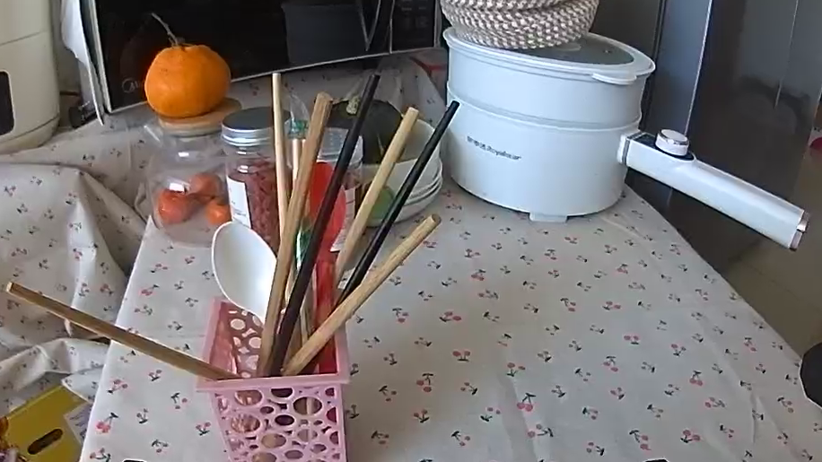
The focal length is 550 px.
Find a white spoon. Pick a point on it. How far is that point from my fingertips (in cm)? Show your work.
Where the fingertips would meet: at (397, 451), depth ≈ 13.1 cm
White spoon: at (242, 259), depth ≈ 29.6 cm
Ahead = object depth - fingertip depth = 29.6 - 13.1 = 16.5 cm
Right of the fingertips ≈ -8.6 cm
Down from the fingertips ≈ -6.2 cm
Distance = √(ahead² + right² + down²) = √(16.5² + (-8.6)² + (-6.2)²) = 19.6 cm
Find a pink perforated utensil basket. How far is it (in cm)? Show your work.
Position in the image: (282, 425)
Edge pixels: (210, 397), (343, 398)
Apparent span = √((343 - 210)² + (398 - 397)²) = 133 px
Actual span ≈ 6.8 cm
Distance from the camera = focal length · actual span / apparent span = 550 · 6.8 / 133 = 28.1 cm
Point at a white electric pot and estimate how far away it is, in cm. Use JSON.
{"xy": [541, 138], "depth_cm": 51.7}
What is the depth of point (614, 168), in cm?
55.0
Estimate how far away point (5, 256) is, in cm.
51.1
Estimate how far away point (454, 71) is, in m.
0.550
